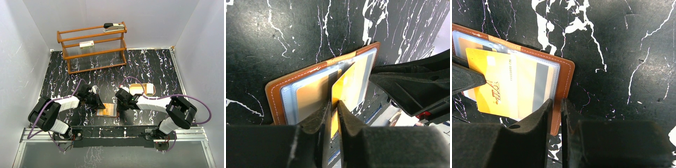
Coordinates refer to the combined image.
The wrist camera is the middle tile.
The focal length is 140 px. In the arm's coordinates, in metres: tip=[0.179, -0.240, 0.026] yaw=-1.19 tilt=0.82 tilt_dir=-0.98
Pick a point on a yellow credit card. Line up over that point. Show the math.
Yellow credit card: pixel (349, 85)
Spot straight below the gripper: (333, 102)
Gap right in the picture ~ 0.032 m
Gap up in the picture ~ 0.000 m
Picture right, in the arm's axes = (cos(yaw), sin(yaw)) = (cos(-1.19), sin(-1.19)) = (0.372, -0.928)
Picture up, in the arm's axes = (-sin(yaw), cos(yaw)) = (0.928, 0.372)
Move = gap right * picture right + gap up * picture up = 0.032 * (0.372, -0.928) + 0.000 * (0.928, 0.372) = (0.012, -0.030) m
Target = tip + move = (0.179, -0.240) + (0.012, -0.030) = (0.191, -0.270) m
Distance to move = sqrt(0.012**2 + (-0.030)**2) = 0.032 m
Lined up to begin with (within 0.02 m)? 0.032 >= 0.02, so no
